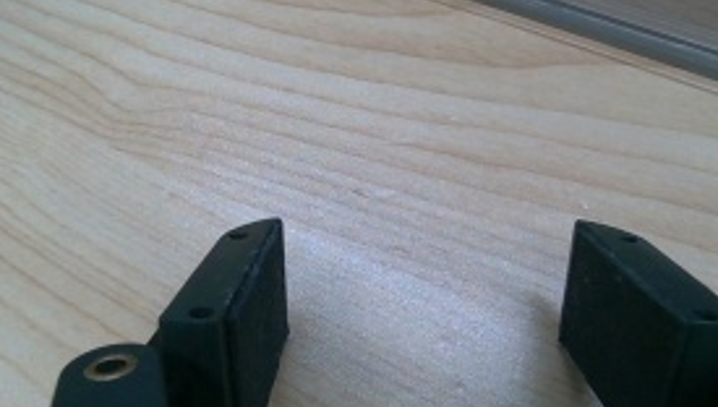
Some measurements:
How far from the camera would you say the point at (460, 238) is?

4.7 inches.

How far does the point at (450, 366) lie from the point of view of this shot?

Depth: 4.1 inches.

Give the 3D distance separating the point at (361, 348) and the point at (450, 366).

Looks like 0.7 inches.

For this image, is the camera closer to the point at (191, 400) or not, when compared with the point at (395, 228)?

yes

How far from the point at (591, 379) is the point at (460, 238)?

roughly 1.6 inches

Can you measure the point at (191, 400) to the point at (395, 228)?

Around 2.5 inches, point to point.

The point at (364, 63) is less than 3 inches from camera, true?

no

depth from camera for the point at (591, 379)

I'd estimate 3.5 inches.

